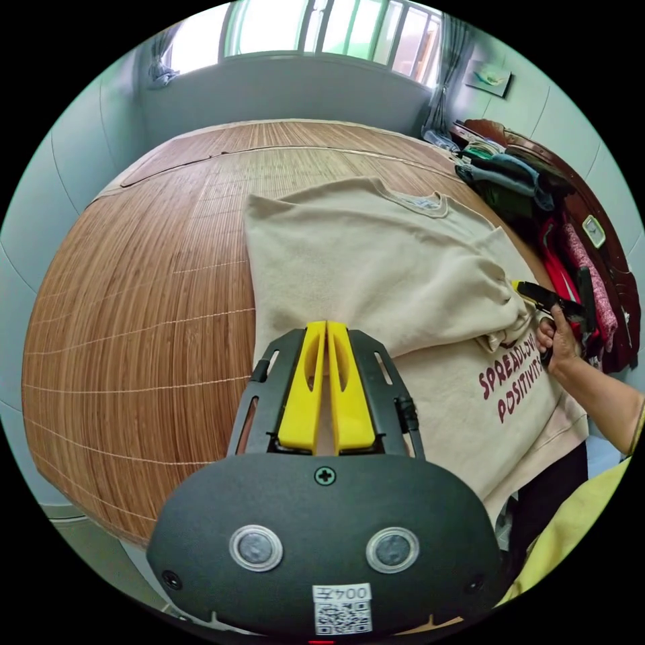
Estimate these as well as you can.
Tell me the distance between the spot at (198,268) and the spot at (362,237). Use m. 0.217m
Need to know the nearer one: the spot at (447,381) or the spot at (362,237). the spot at (447,381)
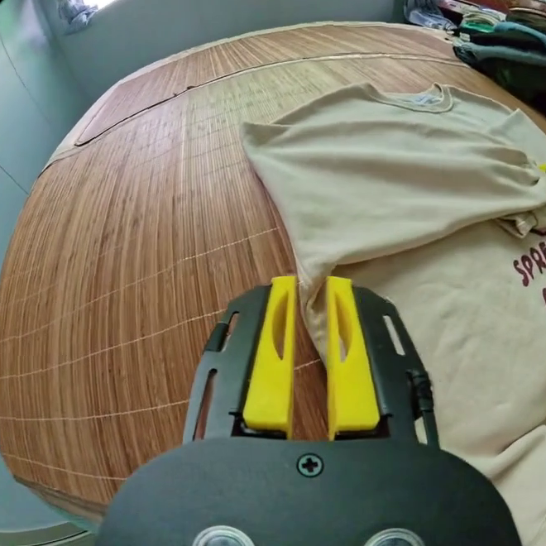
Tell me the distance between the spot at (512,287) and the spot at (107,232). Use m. 0.521m
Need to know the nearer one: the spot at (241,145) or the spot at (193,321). the spot at (193,321)
